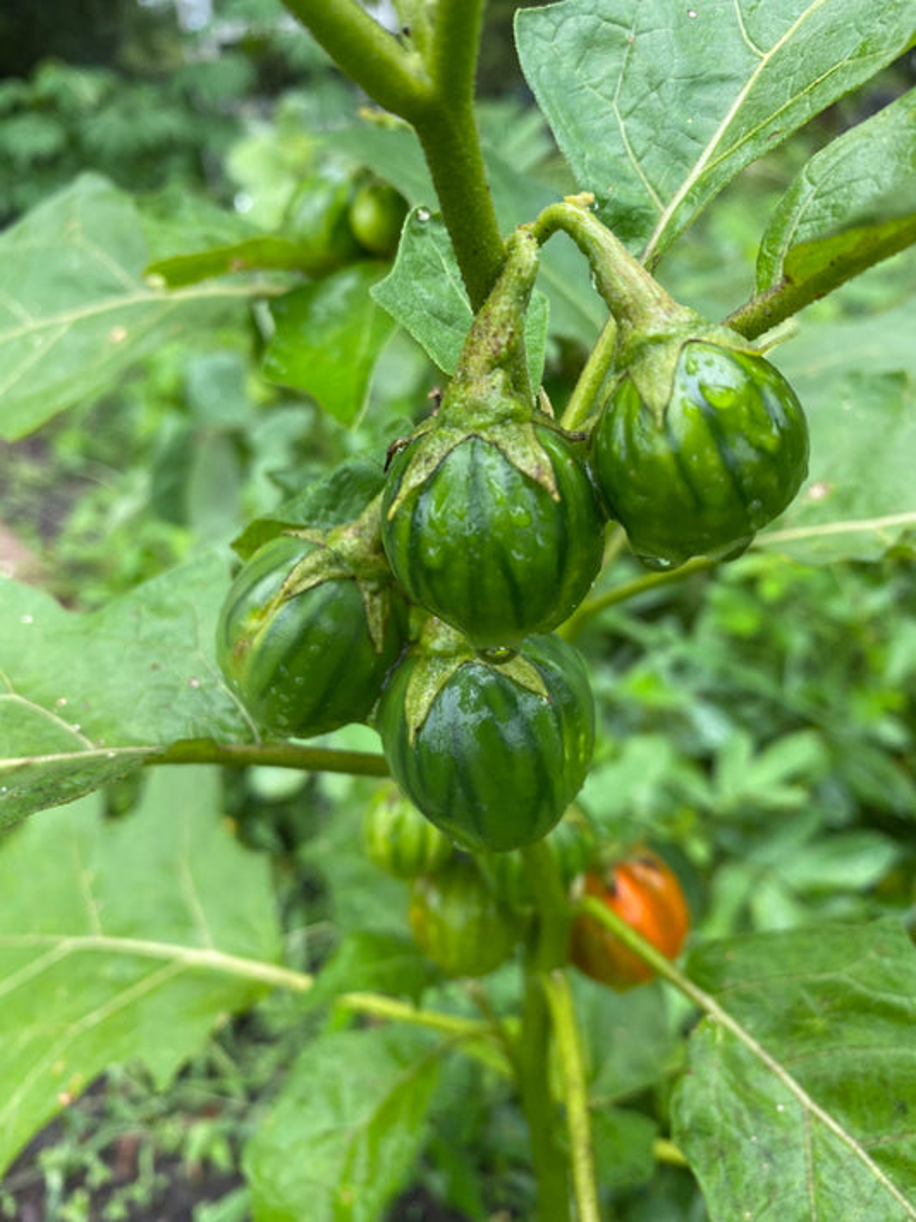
Question: From where this photo was taken, how far away is the green calyx at (346, 566)?
Answer: 0.373 m

Question: From where this photo was taken, how far away is the round green fruit at (702, 456)?
Answer: 0.318 m

Question: From where this photo was taken, how far away is the striped green fruit at (494, 528)?
Answer: 0.318 m

